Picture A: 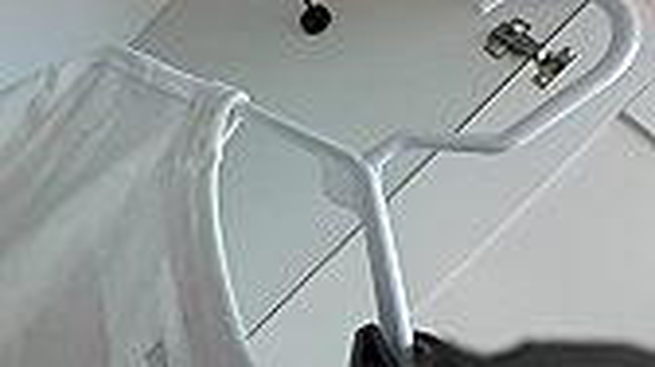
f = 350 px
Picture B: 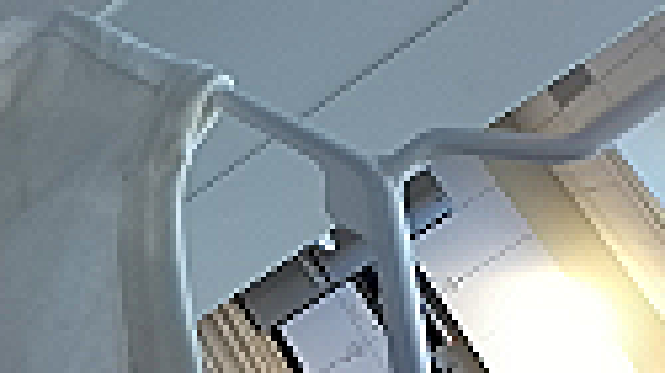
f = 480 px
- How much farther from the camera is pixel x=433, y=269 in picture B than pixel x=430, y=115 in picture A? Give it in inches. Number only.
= 133
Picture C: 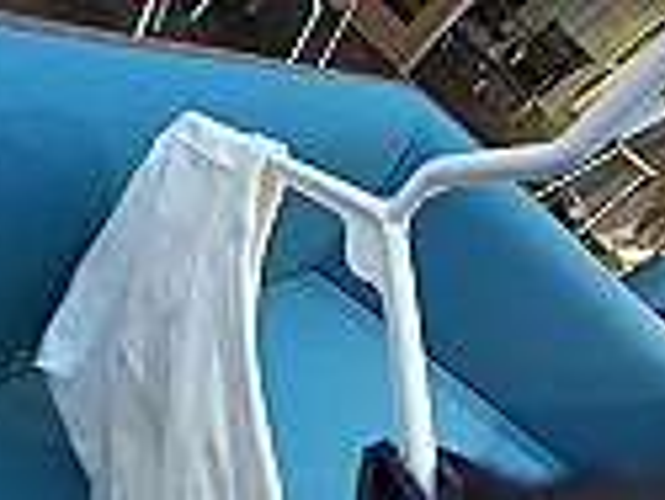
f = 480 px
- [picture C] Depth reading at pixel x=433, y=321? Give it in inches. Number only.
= 36
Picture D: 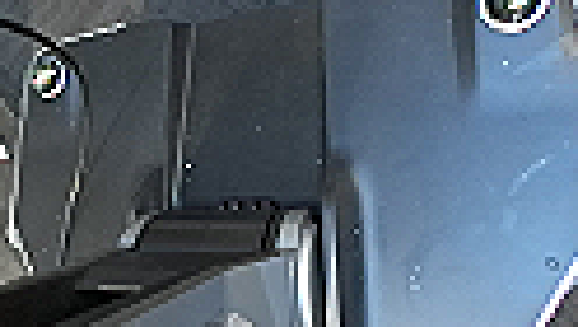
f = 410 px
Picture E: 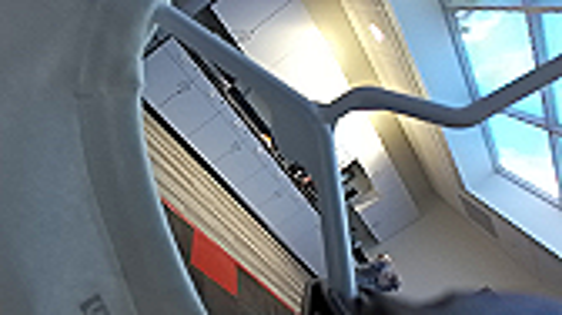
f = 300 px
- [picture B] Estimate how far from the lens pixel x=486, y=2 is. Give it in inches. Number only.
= 17
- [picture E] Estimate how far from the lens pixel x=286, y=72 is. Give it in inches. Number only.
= 145
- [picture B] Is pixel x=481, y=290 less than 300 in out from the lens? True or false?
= True.
